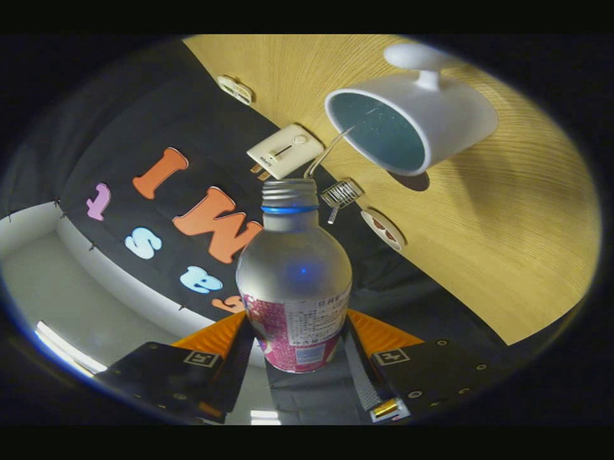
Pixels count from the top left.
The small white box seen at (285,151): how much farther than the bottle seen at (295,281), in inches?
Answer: 14.6in
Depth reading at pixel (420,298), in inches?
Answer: 39.6in
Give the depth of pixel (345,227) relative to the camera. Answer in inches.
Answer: 41.5in
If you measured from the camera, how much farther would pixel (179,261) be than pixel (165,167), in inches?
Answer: 9.2in
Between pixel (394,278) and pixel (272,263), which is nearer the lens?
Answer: pixel (272,263)
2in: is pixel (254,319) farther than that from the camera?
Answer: yep
